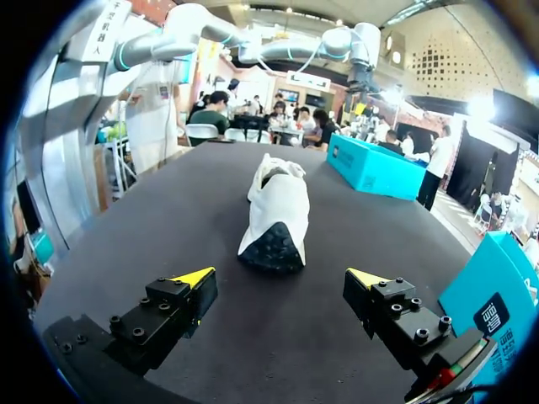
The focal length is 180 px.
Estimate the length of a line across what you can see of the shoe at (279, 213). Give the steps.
Actual size ~ 7.6 cm
Edges: (250, 209), (309, 219)
Size in pixels = sqrt((309 - 250)**2 + (219 - 209)**2) = 60 px
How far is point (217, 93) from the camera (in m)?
1.546
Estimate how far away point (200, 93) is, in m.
3.504
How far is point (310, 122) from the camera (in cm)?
278.1
